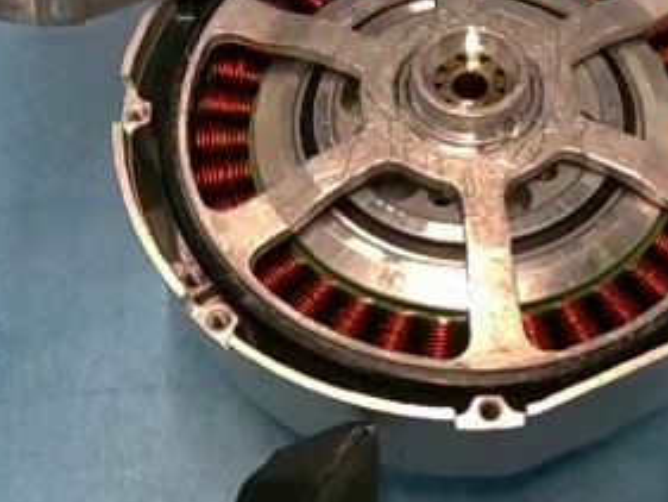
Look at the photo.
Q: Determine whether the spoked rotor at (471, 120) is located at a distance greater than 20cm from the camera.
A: no
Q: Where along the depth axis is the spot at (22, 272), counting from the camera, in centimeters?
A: 15.2cm
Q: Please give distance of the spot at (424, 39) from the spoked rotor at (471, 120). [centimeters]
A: 1.7cm
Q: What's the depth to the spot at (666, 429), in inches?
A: 5.2in
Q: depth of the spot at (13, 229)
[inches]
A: 6.1in
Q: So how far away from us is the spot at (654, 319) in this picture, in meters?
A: 0.108m
